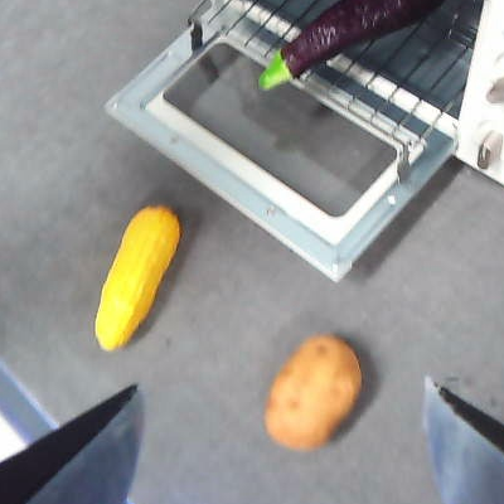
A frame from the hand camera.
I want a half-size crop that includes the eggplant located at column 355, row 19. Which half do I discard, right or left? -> Left.
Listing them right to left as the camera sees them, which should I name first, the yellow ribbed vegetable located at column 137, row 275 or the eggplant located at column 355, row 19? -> The eggplant.
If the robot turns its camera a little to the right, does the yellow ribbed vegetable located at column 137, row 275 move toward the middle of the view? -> No.
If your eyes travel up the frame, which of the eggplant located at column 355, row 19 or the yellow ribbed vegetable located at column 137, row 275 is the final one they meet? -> The eggplant.
